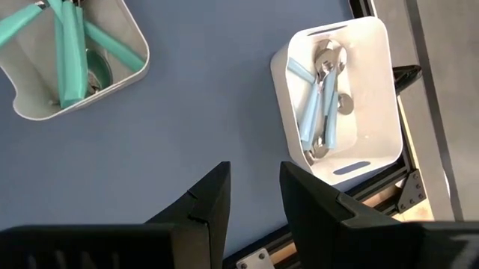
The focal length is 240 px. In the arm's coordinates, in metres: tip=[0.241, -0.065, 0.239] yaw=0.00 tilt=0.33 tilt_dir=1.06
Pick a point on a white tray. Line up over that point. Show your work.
White tray: at (374, 67)
Spot straight below the gripper: (217, 134)
Offset right in the picture ≈ 0.214 m
Offset up in the picture ≈ 0.095 m
Picture right, in the arm's axes = (cos(yaw), sin(yaw)) = (cos(0.00), sin(0.00)) = (1.000, 0.000)
Picture up, in the arm's axes = (-sin(yaw), cos(yaw)) = (0.000, 1.000)
Move = offset right * picture right + offset up * picture up = 0.214 * (1.000, 0.000) + 0.095 * (0.000, 1.000) = (0.214, 0.095) m
Goal = tip + move = (0.241, -0.065) + (0.214, 0.095) = (0.455, 0.030) m
Distance to move = sqrt(0.214^2 + 0.095^2) = 0.234 m
Already lined up (within 0.02 m)? 0.234 >= 0.02, so no
